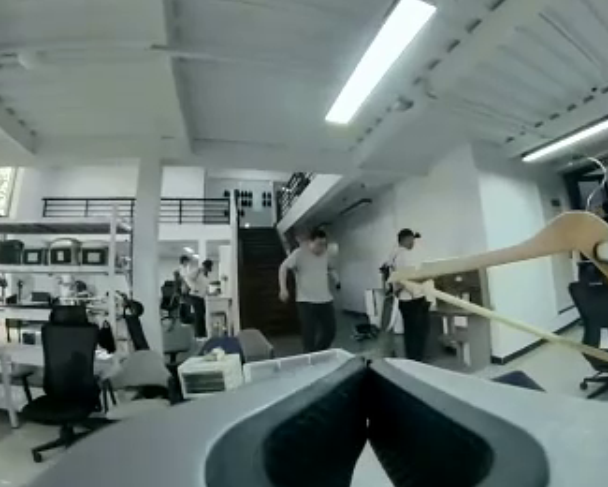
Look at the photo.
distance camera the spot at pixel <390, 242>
4.79m

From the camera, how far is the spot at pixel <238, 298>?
4.95m

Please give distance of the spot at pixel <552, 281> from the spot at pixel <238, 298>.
5.06m

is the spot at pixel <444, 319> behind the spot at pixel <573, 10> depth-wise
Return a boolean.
True

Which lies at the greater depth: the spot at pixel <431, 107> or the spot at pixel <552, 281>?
The spot at pixel <552, 281>

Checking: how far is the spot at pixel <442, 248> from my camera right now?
3.62m

